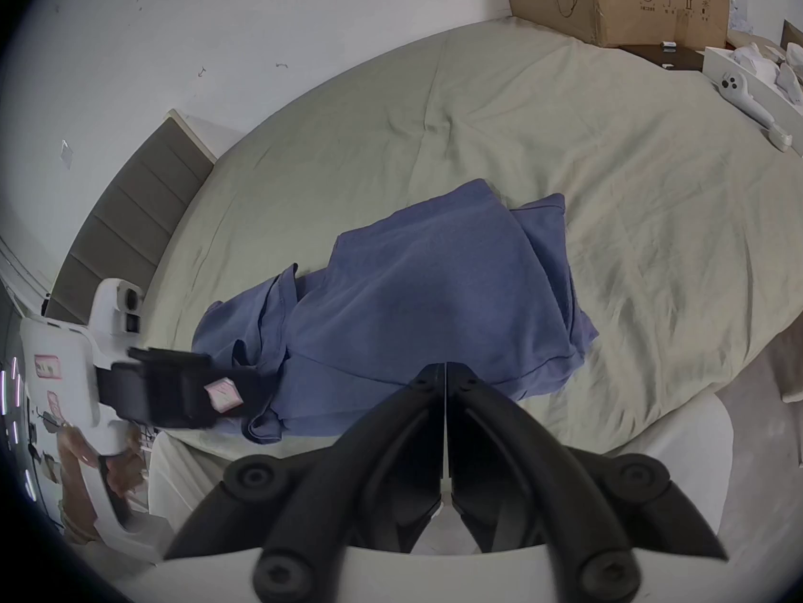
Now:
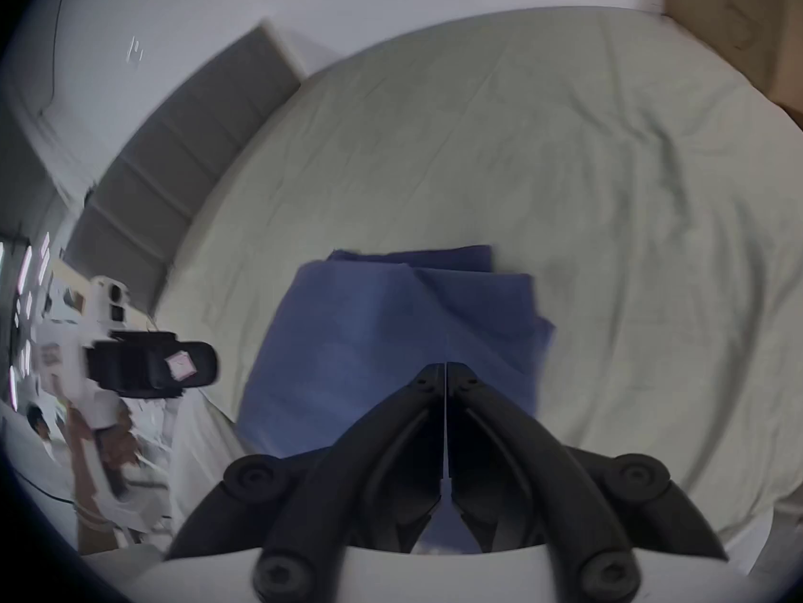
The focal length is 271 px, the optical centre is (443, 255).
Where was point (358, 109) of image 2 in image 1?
[250, 178]
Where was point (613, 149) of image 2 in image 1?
[407, 147]
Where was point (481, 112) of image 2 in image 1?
[324, 156]
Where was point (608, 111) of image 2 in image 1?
[412, 120]
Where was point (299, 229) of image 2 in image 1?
[213, 279]
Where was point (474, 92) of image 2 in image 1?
[323, 142]
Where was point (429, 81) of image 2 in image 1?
[297, 142]
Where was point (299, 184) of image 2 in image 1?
[212, 248]
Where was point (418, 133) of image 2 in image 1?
[284, 185]
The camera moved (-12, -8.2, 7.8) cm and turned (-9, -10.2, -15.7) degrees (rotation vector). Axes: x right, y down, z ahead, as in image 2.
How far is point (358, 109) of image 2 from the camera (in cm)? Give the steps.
Same point in image 1: (250, 178)
Lens distortion: too large to triangulate
Depth ≈ 47.1 cm
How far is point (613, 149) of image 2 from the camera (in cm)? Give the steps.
Same point in image 1: (407, 147)
Lens distortion: too large to triangulate
Depth ≈ 23.3 cm
